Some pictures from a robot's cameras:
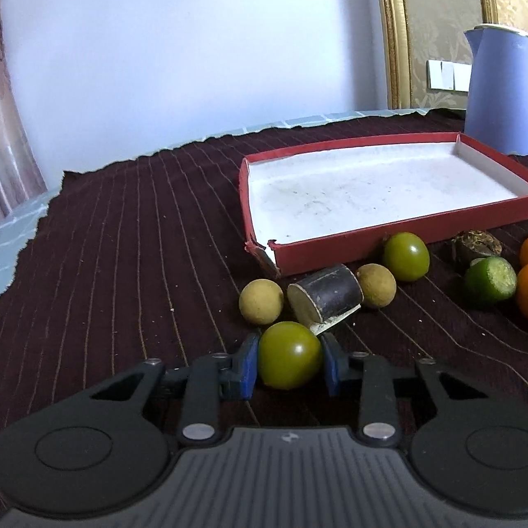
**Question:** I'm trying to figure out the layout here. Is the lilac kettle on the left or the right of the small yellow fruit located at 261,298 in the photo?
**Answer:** right

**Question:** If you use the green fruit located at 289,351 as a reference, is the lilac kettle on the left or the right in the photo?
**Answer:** right

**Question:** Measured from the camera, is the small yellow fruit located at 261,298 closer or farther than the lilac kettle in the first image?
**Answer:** closer

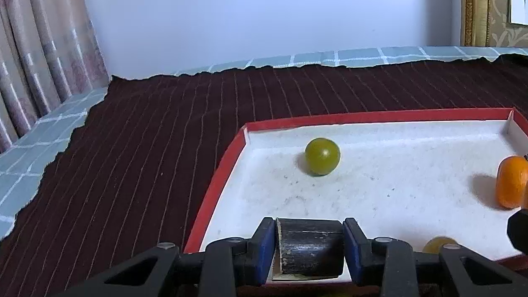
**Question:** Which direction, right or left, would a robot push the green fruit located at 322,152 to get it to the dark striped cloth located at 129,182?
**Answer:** left

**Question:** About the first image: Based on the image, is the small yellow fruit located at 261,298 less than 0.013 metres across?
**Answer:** no

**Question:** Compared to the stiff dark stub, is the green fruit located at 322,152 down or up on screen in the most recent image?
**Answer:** up

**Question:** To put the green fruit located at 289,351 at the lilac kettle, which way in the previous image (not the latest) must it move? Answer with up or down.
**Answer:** up

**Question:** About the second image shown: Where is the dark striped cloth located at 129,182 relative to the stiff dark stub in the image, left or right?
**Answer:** left

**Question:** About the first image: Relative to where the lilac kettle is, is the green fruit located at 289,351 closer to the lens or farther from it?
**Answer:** closer

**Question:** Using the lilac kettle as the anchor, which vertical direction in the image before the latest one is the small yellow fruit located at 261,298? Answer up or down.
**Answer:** down

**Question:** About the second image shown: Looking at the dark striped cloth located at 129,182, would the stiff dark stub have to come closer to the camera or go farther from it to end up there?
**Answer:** farther

